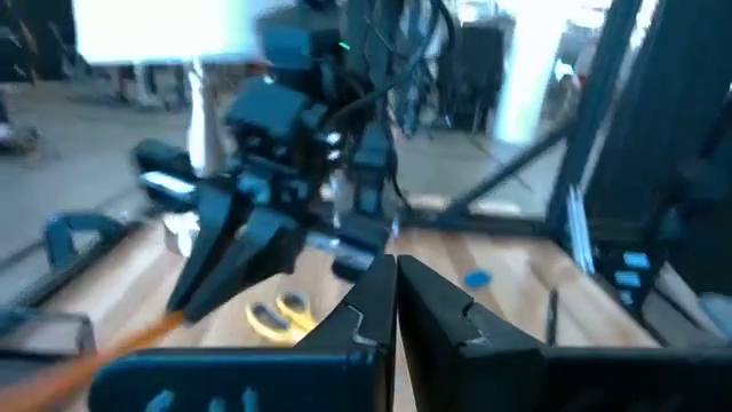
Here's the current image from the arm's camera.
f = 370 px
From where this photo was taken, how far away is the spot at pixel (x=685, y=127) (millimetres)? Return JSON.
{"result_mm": 2363}

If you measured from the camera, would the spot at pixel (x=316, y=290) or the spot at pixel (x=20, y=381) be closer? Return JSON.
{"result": "spot at pixel (x=20, y=381)"}

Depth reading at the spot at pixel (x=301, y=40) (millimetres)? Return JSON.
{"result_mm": 233}

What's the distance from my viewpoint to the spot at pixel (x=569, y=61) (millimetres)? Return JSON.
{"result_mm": 4790}

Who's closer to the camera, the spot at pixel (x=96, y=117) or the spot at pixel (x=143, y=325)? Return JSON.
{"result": "spot at pixel (x=143, y=325)"}

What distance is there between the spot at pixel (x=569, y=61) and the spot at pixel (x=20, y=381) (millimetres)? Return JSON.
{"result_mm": 5730}

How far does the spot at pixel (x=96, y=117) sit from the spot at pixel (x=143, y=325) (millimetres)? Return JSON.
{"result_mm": 5307}

